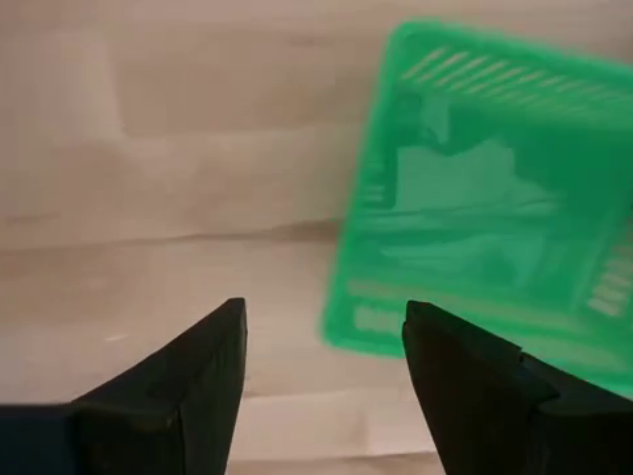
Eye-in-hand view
The green basket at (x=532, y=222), left or right of the fingertips, and how much (centimetres)? Leave out the unit. Count right as positive.
+10.8
Tell me whether the jaws would still fall short of the green basket once pushed 19cm along their axis. Yes or no?
No
